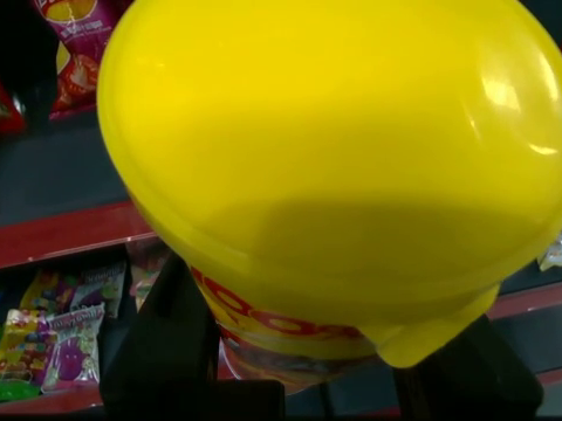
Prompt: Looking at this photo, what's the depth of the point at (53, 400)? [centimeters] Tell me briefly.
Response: Maybe 63.5 centimetres.

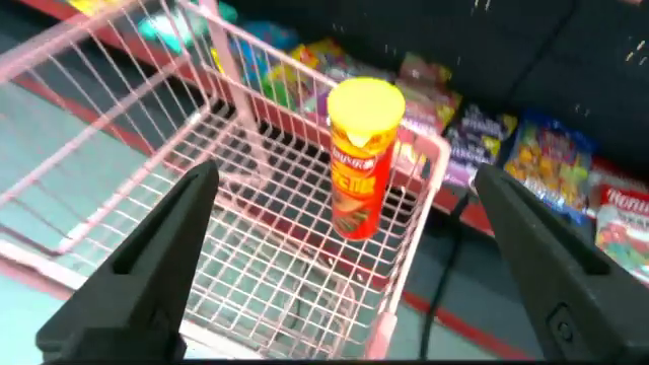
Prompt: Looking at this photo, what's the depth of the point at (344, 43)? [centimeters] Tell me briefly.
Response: Maybe 82.8 centimetres.

